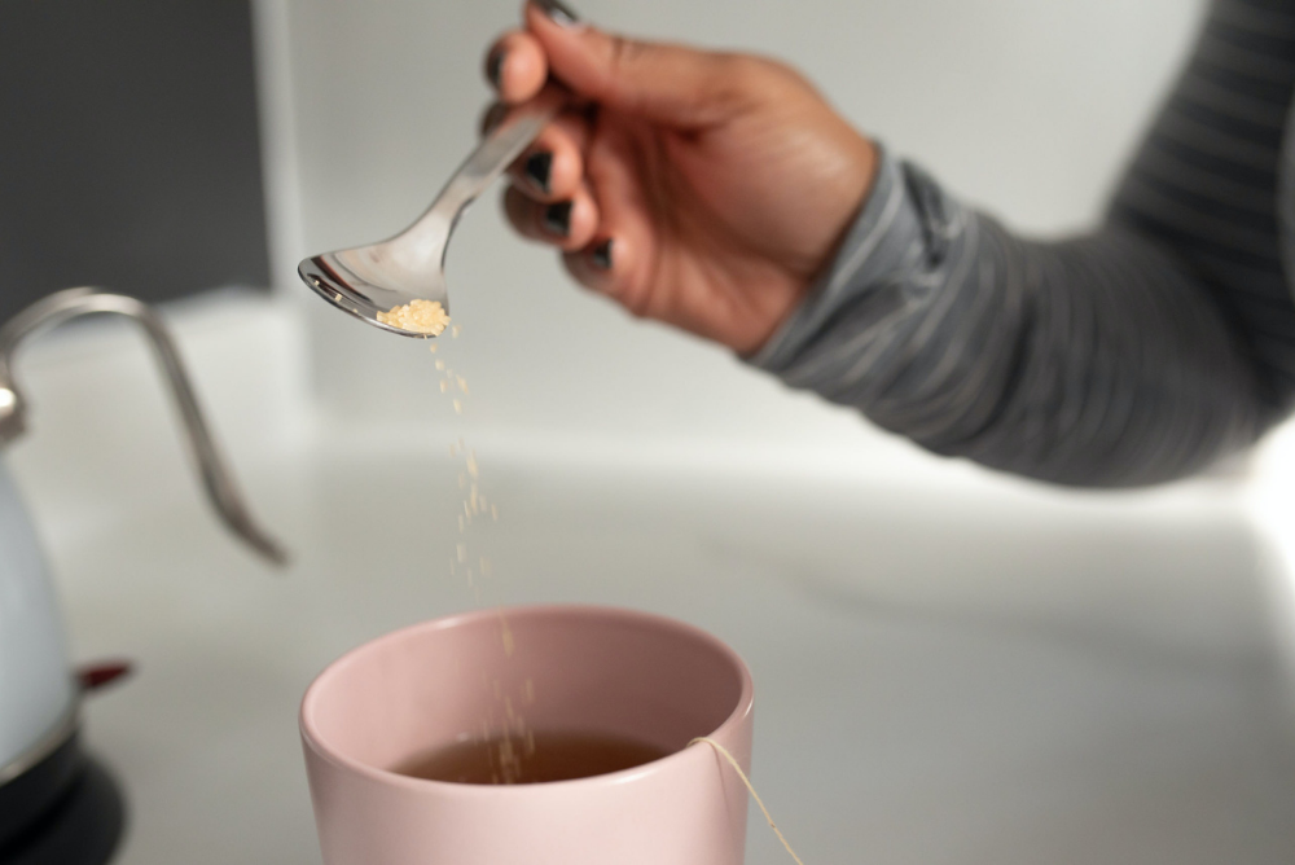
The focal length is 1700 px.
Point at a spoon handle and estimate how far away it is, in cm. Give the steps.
Location: (497, 152)
Opposite edges: (437, 215), (560, 88)
Size in the image = √((560 - 437)² + (215 - 88)²) = 177 px
Actual size ≈ 4.8 cm
Depth = focal length × actual size / size in the image = 1700 × 4.8 / 177 = 46.1 cm
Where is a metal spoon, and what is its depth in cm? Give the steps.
Location: (429, 233)
Opposite edges: (343, 311), (563, 93)
Size in the image = √((563 - 343)² + (311 - 93)²) = 310 px
Actual size ≈ 7.6 cm
Depth = focal length × actual size / size in the image = 1700 × 7.6 / 310 = 41.7 cm
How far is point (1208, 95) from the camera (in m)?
0.62
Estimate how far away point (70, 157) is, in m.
0.67
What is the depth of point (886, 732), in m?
0.48
